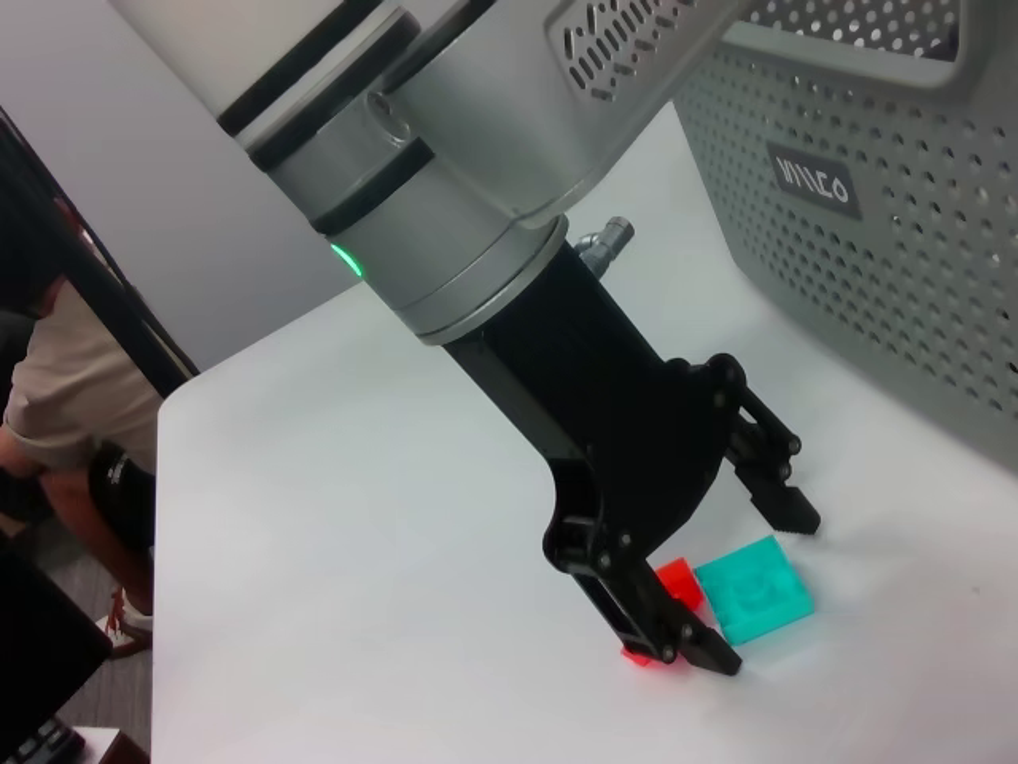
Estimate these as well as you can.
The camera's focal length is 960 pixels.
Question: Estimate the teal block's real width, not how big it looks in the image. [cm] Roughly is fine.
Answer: 3cm

